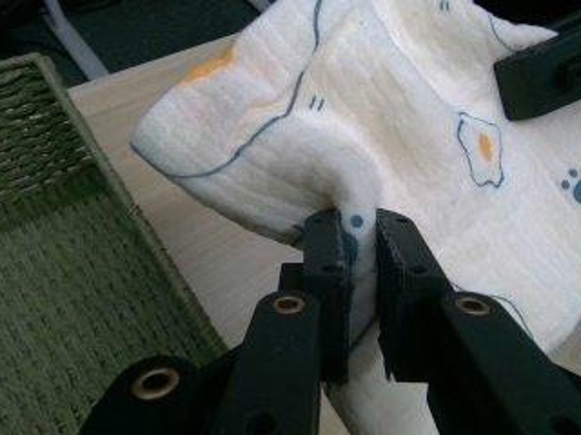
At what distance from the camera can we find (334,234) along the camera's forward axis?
0.282ft

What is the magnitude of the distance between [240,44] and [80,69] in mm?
1568

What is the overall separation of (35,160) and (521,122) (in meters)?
0.34

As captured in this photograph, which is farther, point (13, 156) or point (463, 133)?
point (13, 156)

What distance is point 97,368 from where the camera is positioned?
276 millimetres

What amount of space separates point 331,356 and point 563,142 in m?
0.12

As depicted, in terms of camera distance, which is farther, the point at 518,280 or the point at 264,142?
the point at 518,280

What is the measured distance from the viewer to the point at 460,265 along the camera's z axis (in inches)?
4.33

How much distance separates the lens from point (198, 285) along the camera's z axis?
1.042 feet

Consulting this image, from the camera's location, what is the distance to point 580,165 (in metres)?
0.14

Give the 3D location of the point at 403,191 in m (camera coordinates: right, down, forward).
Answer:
(0.031, -0.007, 0.106)

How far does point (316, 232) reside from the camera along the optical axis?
88mm

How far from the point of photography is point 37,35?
1.50m

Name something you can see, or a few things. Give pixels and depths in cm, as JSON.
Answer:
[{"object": "basket", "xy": [19, 270], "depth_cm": 31.0}, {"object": "cloth", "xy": [445, 154], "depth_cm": 11.1}]

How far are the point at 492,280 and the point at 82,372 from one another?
270 millimetres

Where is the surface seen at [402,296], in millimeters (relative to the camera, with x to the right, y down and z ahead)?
(21, 15, 74)

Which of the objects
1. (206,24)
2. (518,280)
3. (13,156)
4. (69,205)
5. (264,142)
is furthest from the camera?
(206,24)

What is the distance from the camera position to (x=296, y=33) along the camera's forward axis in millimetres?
102
